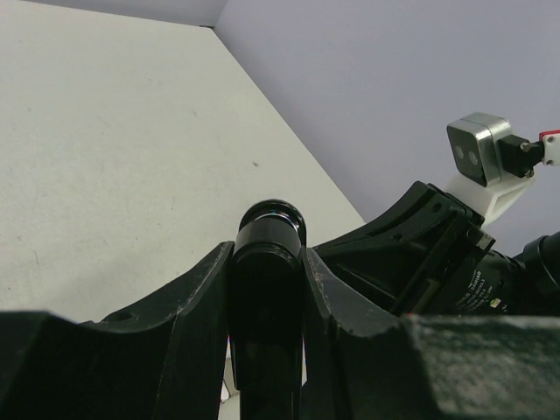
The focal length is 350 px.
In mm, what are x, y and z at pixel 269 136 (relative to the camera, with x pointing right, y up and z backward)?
(-19, 161, -712)

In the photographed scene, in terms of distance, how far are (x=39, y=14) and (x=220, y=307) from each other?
658 millimetres

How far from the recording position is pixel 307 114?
0.787m

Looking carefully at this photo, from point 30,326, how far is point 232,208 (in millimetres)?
506

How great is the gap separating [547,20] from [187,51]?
2.067 feet

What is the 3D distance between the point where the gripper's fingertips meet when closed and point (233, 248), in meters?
0.018

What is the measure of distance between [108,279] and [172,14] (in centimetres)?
62.2

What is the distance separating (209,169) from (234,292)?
48.3 centimetres

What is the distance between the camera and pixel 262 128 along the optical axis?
716 millimetres

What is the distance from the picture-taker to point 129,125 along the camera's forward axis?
0.509m

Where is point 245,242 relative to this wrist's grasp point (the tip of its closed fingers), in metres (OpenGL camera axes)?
(-0.007, 0.007, 0.024)

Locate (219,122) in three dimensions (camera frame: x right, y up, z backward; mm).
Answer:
(-110, 171, -640)

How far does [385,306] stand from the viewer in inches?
9.53

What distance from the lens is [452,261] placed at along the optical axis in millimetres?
229

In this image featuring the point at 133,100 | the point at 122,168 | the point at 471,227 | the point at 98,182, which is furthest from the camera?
the point at 133,100

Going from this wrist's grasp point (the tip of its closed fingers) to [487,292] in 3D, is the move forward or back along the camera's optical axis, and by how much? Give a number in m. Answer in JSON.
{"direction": "forward", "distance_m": 0.089}

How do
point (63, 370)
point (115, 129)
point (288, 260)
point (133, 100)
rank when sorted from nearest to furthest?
point (63, 370), point (288, 260), point (115, 129), point (133, 100)

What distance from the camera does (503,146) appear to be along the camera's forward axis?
21.2cm

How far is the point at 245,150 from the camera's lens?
637mm

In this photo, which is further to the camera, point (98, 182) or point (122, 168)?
point (122, 168)

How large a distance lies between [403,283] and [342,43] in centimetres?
60.5

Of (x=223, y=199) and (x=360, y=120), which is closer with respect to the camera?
(x=223, y=199)

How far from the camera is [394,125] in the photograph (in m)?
0.689

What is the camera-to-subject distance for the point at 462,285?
23.0 cm

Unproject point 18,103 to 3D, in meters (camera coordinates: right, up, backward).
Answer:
(-0.322, 0.137, -0.423)

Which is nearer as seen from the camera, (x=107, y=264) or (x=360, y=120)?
(x=107, y=264)

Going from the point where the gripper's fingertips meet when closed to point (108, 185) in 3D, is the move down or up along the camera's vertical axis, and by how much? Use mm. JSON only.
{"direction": "up", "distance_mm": 52}
